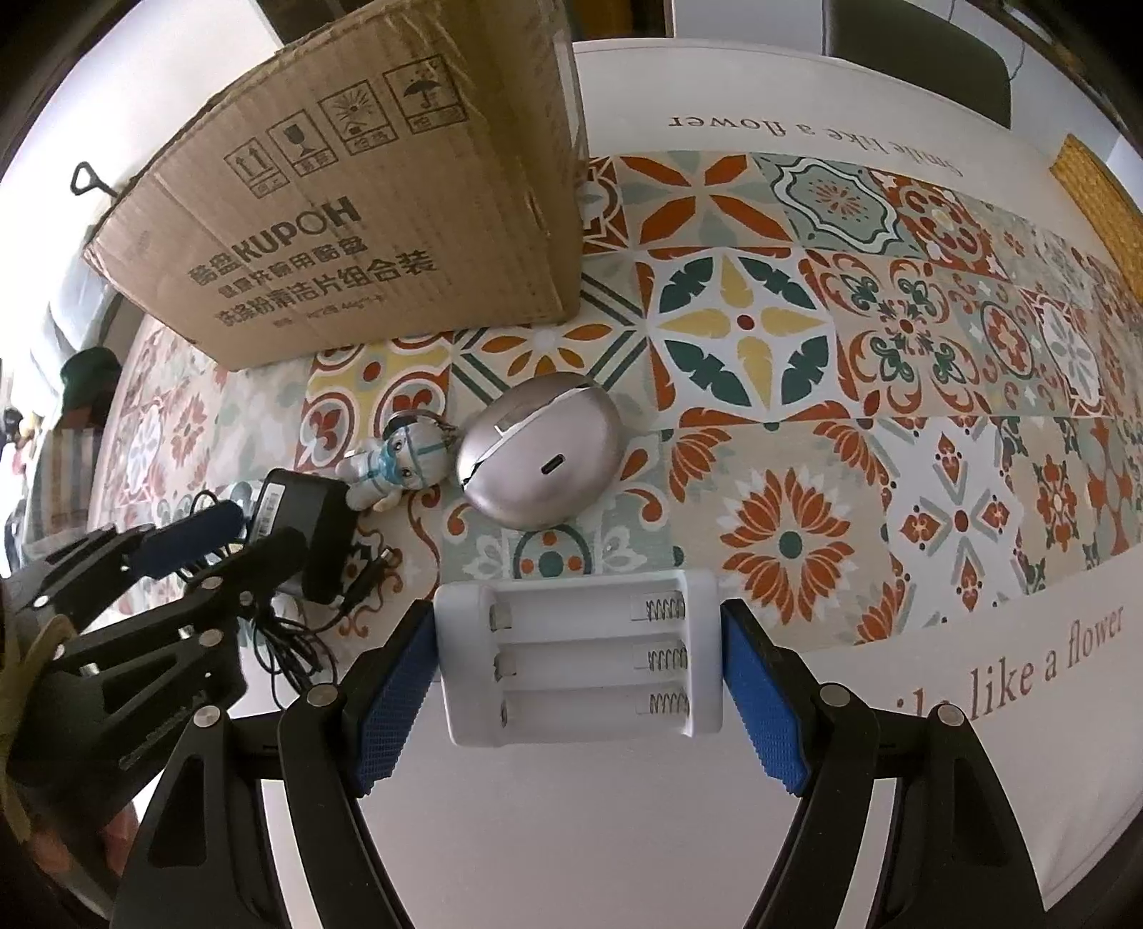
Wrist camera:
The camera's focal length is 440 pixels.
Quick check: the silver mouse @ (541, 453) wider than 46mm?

Yes.

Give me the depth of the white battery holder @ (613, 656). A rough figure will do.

11cm.

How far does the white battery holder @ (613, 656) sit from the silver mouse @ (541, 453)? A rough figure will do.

7cm.

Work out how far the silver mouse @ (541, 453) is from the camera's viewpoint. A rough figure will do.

14cm.

